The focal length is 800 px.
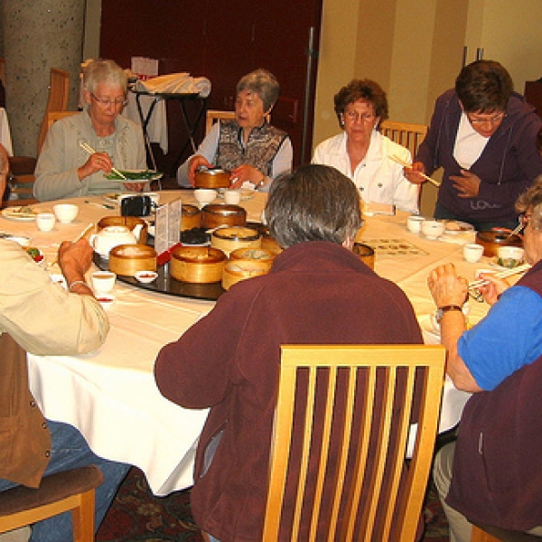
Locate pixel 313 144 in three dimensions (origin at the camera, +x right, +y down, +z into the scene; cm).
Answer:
(34, -101, 642)

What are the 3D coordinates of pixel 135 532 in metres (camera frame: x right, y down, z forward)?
(-0.42, 0.81, 2.47)

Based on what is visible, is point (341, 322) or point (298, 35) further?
point (298, 35)

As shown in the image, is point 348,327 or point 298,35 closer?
point 348,327

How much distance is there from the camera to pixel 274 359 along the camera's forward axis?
4.83 feet

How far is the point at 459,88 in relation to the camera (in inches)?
132

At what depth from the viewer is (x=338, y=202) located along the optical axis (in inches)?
67.0

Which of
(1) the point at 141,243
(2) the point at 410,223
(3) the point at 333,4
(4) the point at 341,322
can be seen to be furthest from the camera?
(3) the point at 333,4

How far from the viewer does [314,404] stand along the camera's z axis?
152 centimetres

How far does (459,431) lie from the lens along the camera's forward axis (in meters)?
1.83

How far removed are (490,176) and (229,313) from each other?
2546 mm

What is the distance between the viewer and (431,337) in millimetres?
2066

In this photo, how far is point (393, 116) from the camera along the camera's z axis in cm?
595

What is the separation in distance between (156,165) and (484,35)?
3831 mm

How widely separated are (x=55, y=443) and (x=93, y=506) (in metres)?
0.18

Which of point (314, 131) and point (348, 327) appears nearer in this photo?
point (348, 327)

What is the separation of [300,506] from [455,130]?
2.70m

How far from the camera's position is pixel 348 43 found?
608 cm

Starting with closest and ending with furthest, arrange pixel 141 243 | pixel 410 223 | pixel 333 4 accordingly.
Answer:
pixel 141 243, pixel 410 223, pixel 333 4

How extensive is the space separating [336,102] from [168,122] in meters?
4.46

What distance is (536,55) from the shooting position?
5.51 meters

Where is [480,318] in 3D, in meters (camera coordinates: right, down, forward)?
(0.59, 0.13, 2.26)

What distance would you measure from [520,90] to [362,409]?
179 inches
